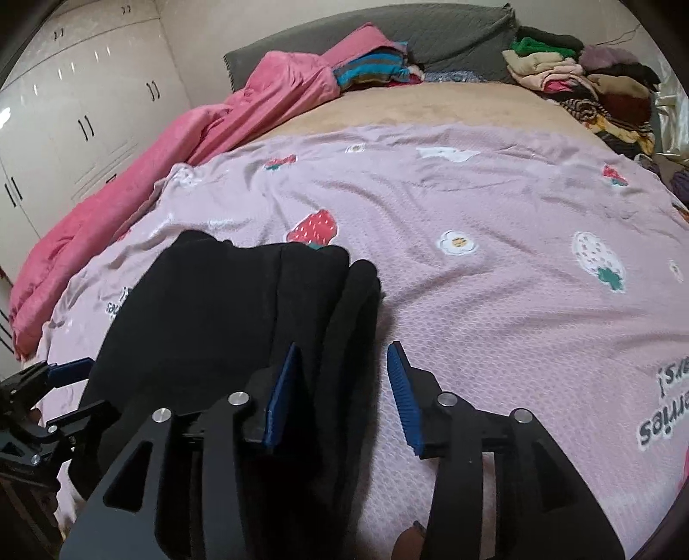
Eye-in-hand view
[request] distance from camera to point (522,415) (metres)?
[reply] 0.061
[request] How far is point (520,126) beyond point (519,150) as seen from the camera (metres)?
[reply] 0.132
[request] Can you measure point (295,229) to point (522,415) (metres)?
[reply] 0.250
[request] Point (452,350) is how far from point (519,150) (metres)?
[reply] 0.358
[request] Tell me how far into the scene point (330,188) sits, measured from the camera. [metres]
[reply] 0.312
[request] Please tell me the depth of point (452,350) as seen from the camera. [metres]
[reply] 0.146
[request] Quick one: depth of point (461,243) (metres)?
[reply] 0.200
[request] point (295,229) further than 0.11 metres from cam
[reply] yes
